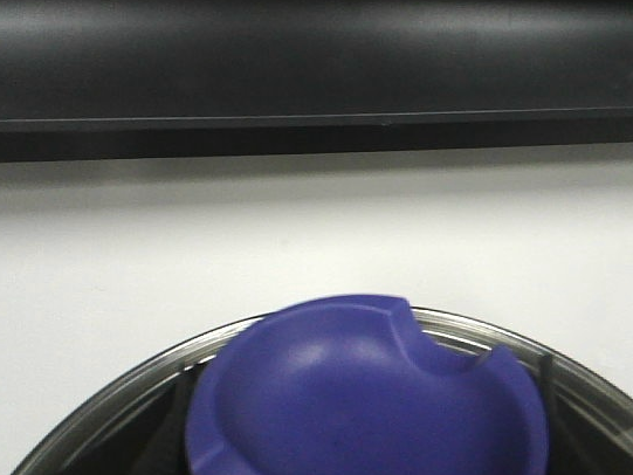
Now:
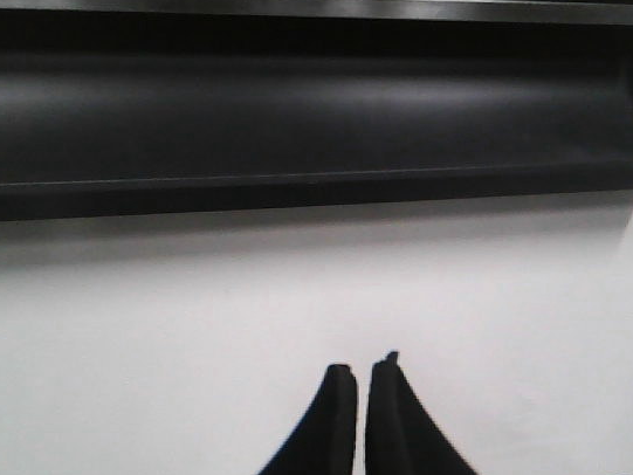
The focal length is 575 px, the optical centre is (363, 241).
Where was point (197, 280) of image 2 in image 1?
[256, 230]
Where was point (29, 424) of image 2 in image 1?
[87, 372]
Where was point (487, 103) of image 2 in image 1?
[589, 35]
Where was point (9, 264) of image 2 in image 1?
[63, 209]
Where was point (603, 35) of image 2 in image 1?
out of view
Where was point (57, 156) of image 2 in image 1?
[110, 91]
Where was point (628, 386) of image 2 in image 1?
out of view
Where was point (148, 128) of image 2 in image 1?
[206, 60]
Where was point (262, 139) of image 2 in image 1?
[331, 75]
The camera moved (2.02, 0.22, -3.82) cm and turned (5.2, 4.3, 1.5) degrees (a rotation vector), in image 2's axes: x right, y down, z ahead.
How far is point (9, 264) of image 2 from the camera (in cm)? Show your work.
Same point in image 1: (63, 209)
Lens distortion: small
With the camera's turn undone = (63, 209) rotated by (-5.2, -4.3, -1.5) degrees = (6, 270)
Disparity in y = 270 - 264 = 6 px, too small to triangulate
Depth ~ 40.5 cm
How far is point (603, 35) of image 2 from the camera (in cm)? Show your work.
Same point in image 1: out of view, so can't triangulate
Depth ~ 45.0 cm
